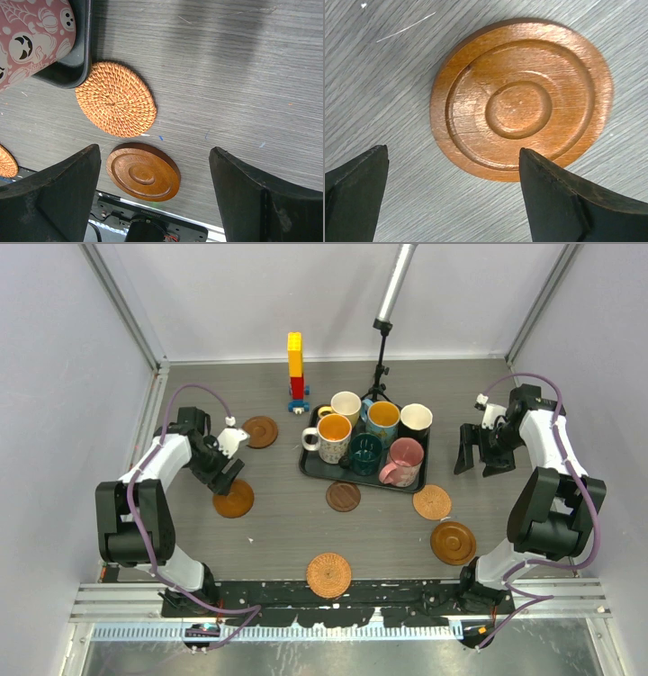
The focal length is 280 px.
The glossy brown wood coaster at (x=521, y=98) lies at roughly 17 cm from the camera.
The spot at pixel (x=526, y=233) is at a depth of 25 cm.
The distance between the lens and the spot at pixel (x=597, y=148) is 21 cm.
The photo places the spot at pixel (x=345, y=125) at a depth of 17 cm.
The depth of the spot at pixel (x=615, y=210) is 7 cm.
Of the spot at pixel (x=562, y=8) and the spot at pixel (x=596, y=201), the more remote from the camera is the spot at pixel (x=562, y=8).
